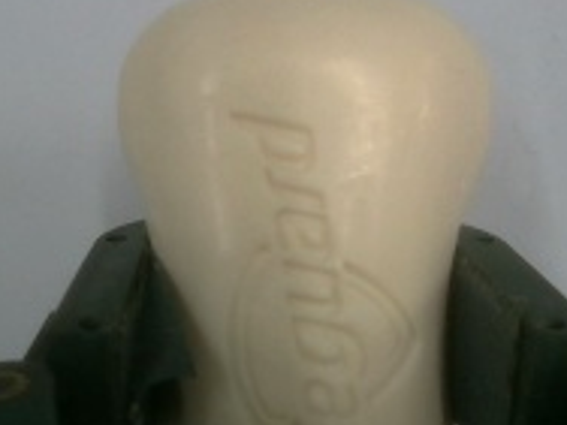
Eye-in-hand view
Using depth, how far is the spot at [423, 308] from the spot at [303, 402]? -> 1.9 centimetres
Which object has the greater depth, the spot at [107, 176] or the spot at [288, 308]? -> The spot at [107, 176]
Which one is farther, camera-wise: the spot at [34, 76] or the spot at [390, 342]? -> The spot at [34, 76]
In this picture, how far from the camera is the spot at [7, 363]? -> 6.6 centimetres
Estimate how far the spot at [34, 76] lies from the spot at [288, 308] in the physical scene. -> 8.9 centimetres
Camera-to-spot at [423, 308] range? -> 8.2 centimetres
For this image, determine the depth of the spot at [303, 402]. -> 7.6 centimetres
